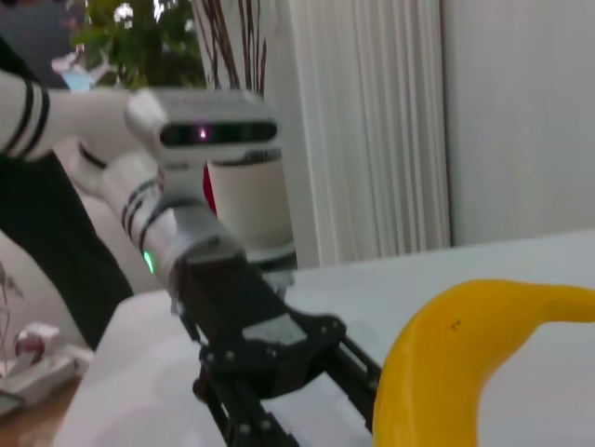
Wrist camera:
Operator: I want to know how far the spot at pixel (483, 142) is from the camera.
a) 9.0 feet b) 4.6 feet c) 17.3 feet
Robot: b
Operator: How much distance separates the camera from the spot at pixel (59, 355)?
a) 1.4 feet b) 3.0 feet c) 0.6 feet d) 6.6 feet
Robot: d
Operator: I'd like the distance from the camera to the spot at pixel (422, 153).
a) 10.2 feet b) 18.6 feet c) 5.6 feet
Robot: c
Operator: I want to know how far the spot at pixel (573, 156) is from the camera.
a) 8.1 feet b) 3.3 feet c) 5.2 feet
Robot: b
